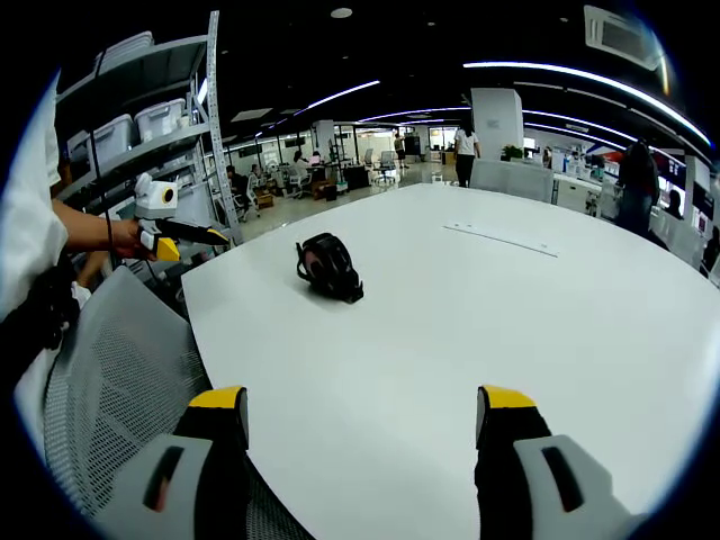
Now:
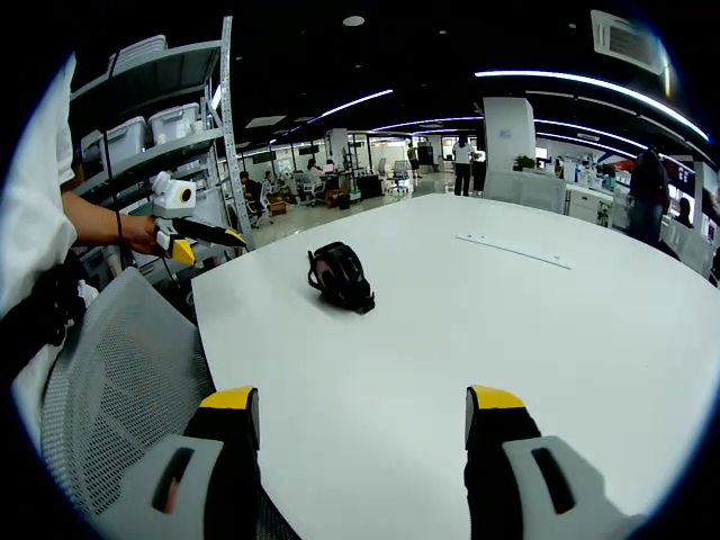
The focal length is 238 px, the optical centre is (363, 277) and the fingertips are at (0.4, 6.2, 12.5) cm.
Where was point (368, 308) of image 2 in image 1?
[356, 297]
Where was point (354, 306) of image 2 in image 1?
[344, 296]
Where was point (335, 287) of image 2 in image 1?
[324, 277]
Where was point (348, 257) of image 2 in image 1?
[336, 247]
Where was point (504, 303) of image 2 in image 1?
[494, 291]
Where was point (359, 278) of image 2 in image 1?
[347, 268]
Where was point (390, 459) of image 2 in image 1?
[388, 450]
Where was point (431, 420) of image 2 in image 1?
[427, 410]
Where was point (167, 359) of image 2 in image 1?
[161, 356]
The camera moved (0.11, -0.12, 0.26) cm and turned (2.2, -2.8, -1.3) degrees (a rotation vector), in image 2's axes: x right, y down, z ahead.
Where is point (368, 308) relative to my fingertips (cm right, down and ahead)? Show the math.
Same point in image 1: (356, 297)
Lens distortion: small
Without the rotation = (356, 297) rotated by (-2.2, 2.8, 1.3) degrees = (367, 306)
Disparity in y = 306 - 308 = -2 px, too small to triangulate
Depth ≈ 32.7 cm
Right of the camera = (x - centre x) · depth / focal length = (368 - 363) · 32.7 / 238 = 0.7 cm
Down from the camera = (y - centre y) · depth / focal length = (308 - 277) · 32.7 / 238 = 4.3 cm
From the fingertips = (right, down, depth) - fingertips = (0.7, 4.3, 32.7) - (0.4, 6.2, 12.5) = (0.3, -1.9, 20.2) cm
Would closing now pinch that exact spot? no
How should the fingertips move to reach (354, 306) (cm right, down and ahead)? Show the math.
Same point in image 1: (344, 296)
Lens distortion: small
Without the rotation = (344, 296) rotated by (-2.2, 2.8, 1.3) degrees = (355, 305)
Disparity in x = 355 - 354 = 1 px, too small to triangulate
Depth ≈ 33.2 cm
Right of the camera = (x - centre x) · depth / focal length = (354 - 363) · 33.2 / 238 = -1.3 cm
Down from the camera = (y - centre y) · depth / focal length = (306 - 277) · 33.2 / 238 = 4.0 cm
From the fingertips = (right, down, depth) - fingertips = (-1.3, 4.0, 33.2) - (0.4, 6.2, 12.5) = (-1.7, -2.2, 20.7) cm
Would closing now pinch that exact spot? no
